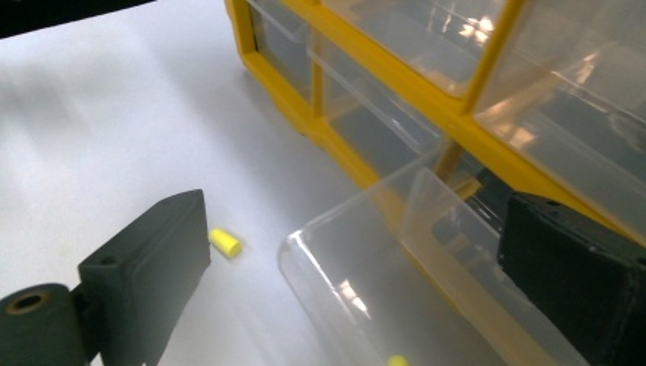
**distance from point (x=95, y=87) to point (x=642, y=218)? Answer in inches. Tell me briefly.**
Straight-line distance, point (x=95, y=87) to point (x=642, y=218): 16.9 inches.

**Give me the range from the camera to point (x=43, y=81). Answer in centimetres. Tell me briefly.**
The camera is separated from point (x=43, y=81) by 34.7 centimetres.

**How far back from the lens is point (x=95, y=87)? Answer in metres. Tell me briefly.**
Point (x=95, y=87) appears at a camera distance of 0.343 metres.

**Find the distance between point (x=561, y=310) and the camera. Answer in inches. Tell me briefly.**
Measured from the camera, point (x=561, y=310) is 2.9 inches away.

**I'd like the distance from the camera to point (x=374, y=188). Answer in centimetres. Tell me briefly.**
The z-distance from the camera to point (x=374, y=188) is 14.3 centimetres.

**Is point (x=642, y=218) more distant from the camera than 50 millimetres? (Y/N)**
Y

